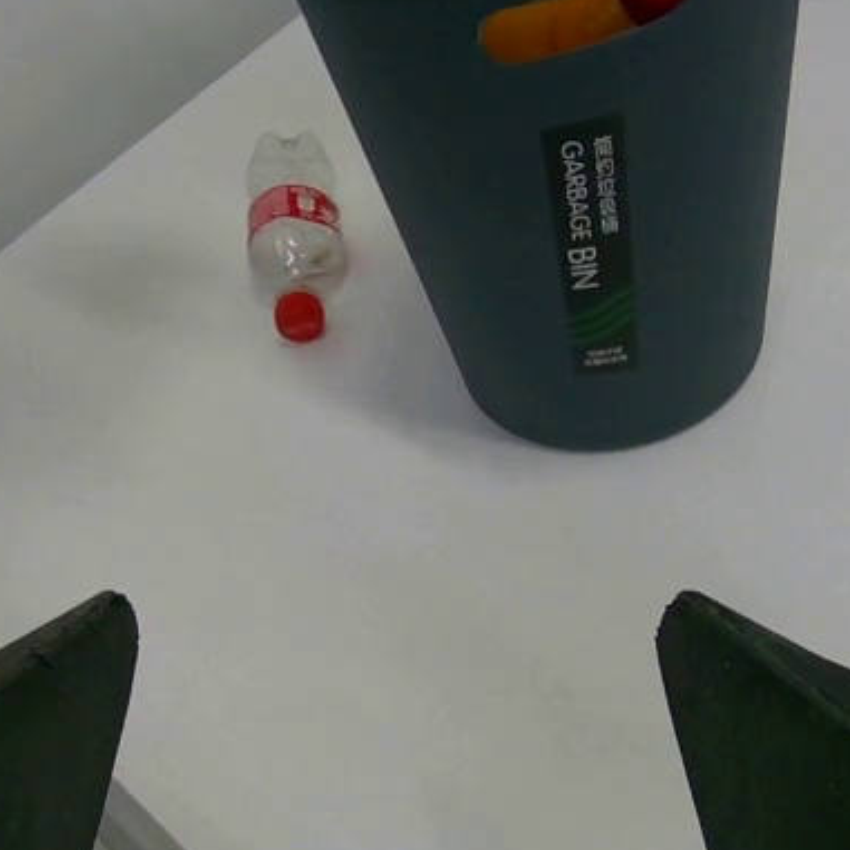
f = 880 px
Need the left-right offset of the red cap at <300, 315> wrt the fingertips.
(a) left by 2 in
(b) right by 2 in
(a)
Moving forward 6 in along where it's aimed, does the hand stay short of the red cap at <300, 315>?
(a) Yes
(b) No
(a)
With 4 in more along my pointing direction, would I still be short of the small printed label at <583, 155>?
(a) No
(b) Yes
(b)
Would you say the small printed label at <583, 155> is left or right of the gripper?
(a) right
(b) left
(a)
